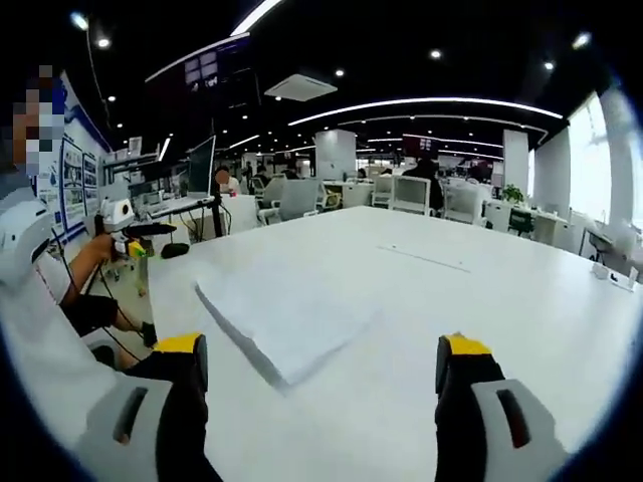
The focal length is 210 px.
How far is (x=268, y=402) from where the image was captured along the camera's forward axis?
16.4cm

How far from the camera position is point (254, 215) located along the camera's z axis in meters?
2.26

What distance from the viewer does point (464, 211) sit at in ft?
6.64

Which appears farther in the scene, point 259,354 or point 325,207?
point 325,207

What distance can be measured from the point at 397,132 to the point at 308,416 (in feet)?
21.94

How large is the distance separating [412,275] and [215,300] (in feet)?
1.30

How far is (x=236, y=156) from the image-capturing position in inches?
207.32

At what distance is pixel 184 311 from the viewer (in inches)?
11.64

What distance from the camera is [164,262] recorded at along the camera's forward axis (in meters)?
0.49

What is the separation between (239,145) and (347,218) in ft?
18.21

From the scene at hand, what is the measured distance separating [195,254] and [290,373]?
1.656 feet

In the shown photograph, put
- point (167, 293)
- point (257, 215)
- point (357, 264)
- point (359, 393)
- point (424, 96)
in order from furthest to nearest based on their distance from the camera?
point (424, 96) > point (257, 215) > point (357, 264) > point (167, 293) > point (359, 393)

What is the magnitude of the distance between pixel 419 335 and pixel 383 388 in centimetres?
10.3

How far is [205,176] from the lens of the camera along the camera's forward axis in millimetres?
721

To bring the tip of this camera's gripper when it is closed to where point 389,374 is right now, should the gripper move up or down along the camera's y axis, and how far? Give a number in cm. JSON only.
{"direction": "down", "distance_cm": 9.1}

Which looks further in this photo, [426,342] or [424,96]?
[424,96]

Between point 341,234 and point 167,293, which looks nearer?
point 167,293

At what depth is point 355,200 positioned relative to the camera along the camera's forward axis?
3866mm

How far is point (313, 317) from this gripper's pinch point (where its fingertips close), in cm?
18.8

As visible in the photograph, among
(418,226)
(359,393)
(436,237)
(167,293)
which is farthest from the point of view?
(418,226)

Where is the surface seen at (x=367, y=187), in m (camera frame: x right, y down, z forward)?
(0.846, -1.064, 3.803)

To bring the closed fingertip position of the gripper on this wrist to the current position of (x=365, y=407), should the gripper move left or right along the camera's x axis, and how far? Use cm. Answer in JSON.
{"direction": "right", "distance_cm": 3.1}

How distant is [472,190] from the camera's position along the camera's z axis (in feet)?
6.09

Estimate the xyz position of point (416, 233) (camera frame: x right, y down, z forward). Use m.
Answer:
(0.348, -0.039, 0.724)

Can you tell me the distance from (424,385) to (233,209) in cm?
224.5

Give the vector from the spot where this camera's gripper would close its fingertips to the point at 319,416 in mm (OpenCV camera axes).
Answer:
(-13, 108, 23)

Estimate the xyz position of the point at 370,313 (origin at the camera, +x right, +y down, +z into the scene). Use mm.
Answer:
(74, 108, 308)
